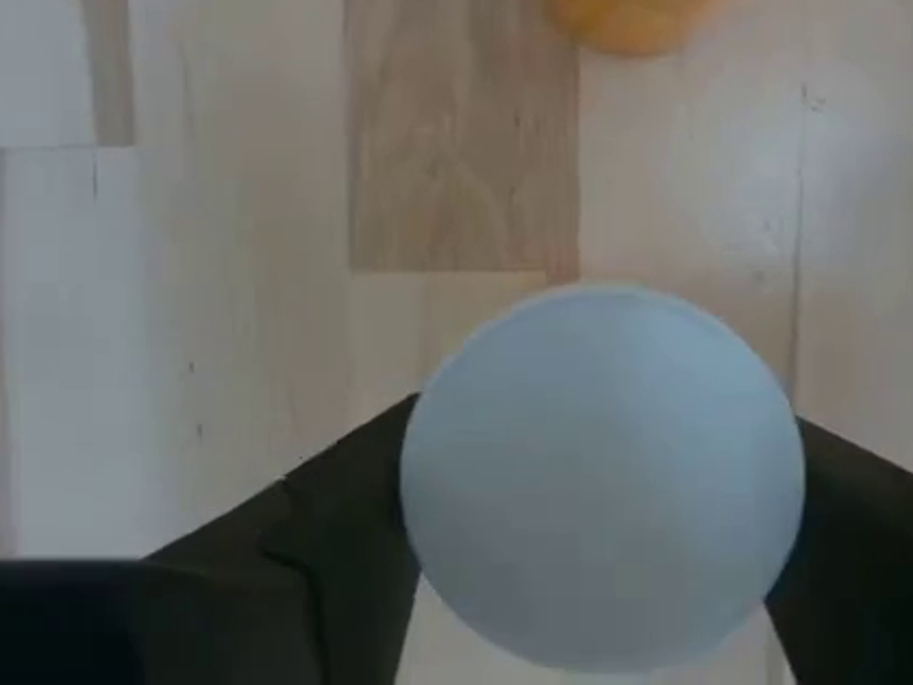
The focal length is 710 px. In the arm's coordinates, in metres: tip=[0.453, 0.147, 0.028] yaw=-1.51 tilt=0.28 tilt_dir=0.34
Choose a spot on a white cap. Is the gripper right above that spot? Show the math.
White cap: at (605, 466)
Spot straight below the gripper: (581, 417)
Gap right in the picture ≈ 0.002 m
Gap up in the picture ≈ 0.002 m
Picture right, in the arm's axes = (cos(yaw), sin(yaw)) = (cos(-1.51), sin(-1.51)) = (0.061, -0.998)
Picture up, in the arm's axes = (-sin(yaw), cos(yaw)) = (0.998, 0.061)
Move = gap right × picture right + gap up × picture up = 0.002 × (0.061, -0.998) + 0.002 × (0.998, 0.061) = (0.002, -0.002) m
New position = tip + move = (0.453, 0.147) + (0.002, -0.002) = (0.455, 0.145) m
Distance to move = √(0.002² + (-0.002)²) = 0.003 m
Lined up (within 0.02 m)? 0.003 < 0.02, so yes
